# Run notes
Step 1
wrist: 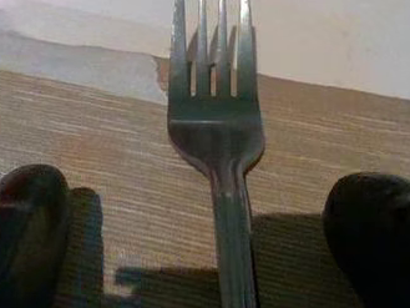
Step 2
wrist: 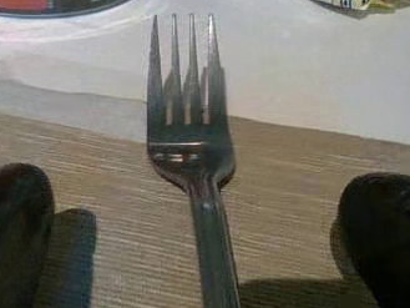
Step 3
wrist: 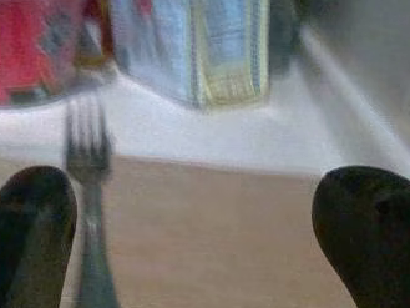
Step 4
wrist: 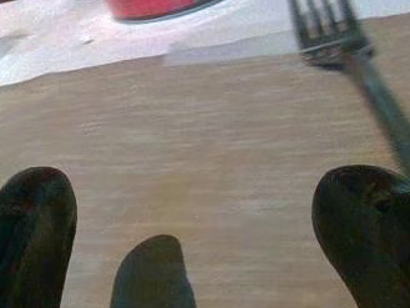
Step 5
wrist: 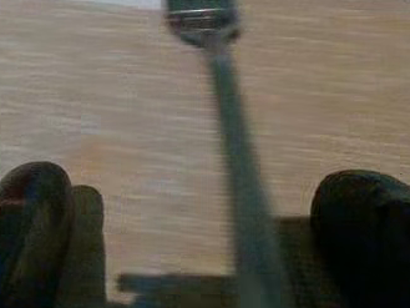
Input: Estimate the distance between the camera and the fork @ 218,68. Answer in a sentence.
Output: From where the picture was taken, the fork @ 218,68 is about 15.0cm away.
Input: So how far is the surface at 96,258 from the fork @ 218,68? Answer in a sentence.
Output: The surface at 96,258 and the fork @ 218,68 are 7.2cm apart.
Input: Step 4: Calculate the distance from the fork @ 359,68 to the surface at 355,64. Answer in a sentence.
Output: The distance separating the fork @ 359,68 and the surface at 355,64 is roughly 0.4cm.
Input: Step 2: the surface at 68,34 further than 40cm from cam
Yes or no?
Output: No.
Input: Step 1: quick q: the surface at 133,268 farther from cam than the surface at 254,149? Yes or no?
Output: No.
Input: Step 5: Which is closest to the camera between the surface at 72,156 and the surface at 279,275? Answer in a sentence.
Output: Weighing the surface at 72,156 against the surface at 279,275 for camera distance, the nearer is the surface at 279,275.
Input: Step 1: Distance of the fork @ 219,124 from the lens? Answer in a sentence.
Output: Along the camera's viewing axis, the fork @ 219,124 is 13.6cm out.
